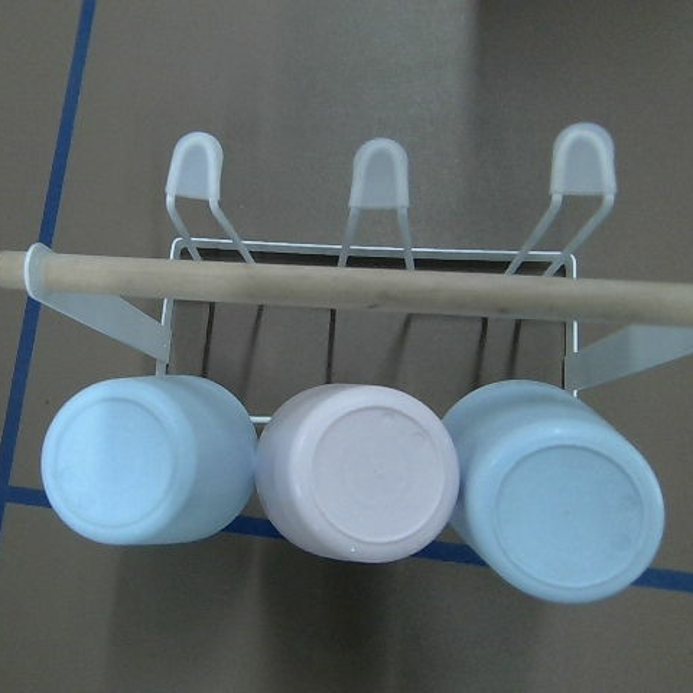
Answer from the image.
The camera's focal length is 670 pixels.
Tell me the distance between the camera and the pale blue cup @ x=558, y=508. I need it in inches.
8.1 inches
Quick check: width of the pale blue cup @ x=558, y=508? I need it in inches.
2.3 inches
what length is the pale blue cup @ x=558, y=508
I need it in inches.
3.6 inches
